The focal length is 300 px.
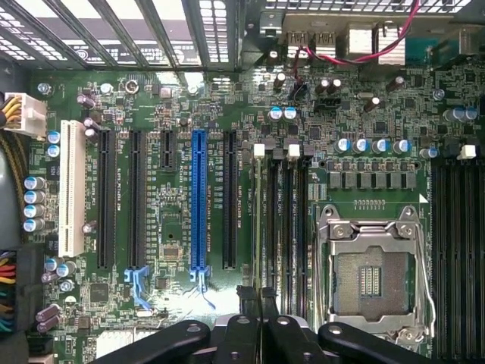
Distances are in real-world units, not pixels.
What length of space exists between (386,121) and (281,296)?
13.9 cm

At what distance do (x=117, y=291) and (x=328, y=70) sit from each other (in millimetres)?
207

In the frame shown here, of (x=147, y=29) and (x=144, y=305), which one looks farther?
(x=144, y=305)

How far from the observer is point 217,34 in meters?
0.156

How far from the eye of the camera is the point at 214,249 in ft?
0.657

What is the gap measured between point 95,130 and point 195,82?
7.4cm

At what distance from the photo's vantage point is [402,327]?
0.649 feet

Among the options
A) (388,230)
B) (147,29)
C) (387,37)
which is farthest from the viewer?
(388,230)

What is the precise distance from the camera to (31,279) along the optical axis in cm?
18.2

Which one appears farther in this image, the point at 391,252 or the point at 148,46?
the point at 391,252

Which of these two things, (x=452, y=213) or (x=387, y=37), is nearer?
(x=387, y=37)

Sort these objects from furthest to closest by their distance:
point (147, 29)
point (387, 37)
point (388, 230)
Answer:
point (388, 230) → point (387, 37) → point (147, 29)

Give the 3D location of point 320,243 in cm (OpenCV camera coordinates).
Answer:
(5.2, 3.8, 20.0)

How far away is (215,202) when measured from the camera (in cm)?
20.1

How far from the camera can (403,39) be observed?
178 millimetres

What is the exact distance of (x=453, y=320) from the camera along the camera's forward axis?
0.201 metres

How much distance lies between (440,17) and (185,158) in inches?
6.93

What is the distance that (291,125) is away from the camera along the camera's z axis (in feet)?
0.668

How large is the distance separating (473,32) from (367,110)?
0.074 meters

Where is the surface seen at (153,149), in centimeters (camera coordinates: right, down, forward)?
(-5.9, -2.4, 20.1)

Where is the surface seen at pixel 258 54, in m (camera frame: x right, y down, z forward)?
(0.011, -0.089, 0.201)

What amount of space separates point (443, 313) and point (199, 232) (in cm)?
17.5

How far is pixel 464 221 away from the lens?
0.667ft
